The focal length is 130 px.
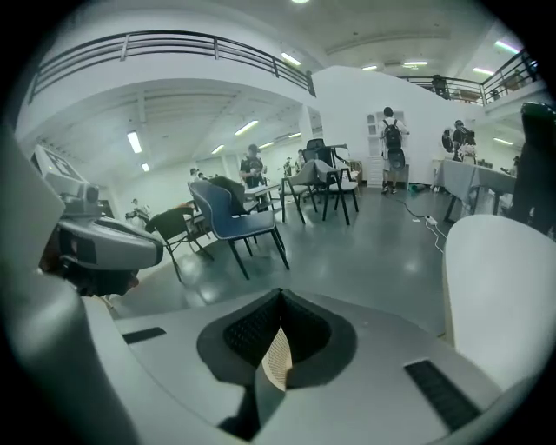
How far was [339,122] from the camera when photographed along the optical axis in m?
3.08

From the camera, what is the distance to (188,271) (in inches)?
50.35

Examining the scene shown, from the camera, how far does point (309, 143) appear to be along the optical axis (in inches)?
81.58

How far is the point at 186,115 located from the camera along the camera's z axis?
220.4 centimetres

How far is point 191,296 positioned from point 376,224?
6.965 ft

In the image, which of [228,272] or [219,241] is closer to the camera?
[228,272]

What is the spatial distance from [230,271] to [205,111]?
147.30 inches

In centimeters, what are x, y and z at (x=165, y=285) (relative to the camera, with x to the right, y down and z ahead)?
(-126.5, 68.1, 109.8)

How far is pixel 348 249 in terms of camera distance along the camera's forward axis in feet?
3.73

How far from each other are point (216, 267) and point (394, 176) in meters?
3.60

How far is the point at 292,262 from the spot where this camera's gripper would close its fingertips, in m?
1.10

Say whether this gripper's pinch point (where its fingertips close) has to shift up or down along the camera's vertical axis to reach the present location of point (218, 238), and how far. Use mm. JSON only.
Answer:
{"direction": "down", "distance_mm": 48}

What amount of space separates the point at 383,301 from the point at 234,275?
1189 mm

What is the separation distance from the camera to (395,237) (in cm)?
110.6

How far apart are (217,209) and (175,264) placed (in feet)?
2.64

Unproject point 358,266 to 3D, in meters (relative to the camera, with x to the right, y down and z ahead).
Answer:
(0.631, 0.341, 0.937)

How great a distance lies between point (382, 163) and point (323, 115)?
7.774 ft

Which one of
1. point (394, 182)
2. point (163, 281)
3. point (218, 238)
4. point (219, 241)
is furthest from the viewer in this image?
point (394, 182)

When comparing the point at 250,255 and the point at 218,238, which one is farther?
the point at 250,255

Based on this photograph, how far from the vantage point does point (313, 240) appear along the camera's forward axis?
1.41 meters

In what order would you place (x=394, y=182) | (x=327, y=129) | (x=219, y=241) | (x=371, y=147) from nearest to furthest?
1. (x=219, y=241)
2. (x=394, y=182)
3. (x=371, y=147)
4. (x=327, y=129)

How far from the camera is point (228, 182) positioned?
1140 mm

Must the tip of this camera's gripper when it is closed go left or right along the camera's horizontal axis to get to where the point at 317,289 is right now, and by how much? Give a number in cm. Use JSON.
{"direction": "right", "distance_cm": 27.0}

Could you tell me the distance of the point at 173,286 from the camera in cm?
107.6

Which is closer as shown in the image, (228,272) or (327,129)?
(228,272)

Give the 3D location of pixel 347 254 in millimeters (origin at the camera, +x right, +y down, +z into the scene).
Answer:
(614, 273, 1093)

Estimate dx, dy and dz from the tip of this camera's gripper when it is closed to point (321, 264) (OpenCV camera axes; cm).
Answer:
(35.5, 29.2, 95.1)
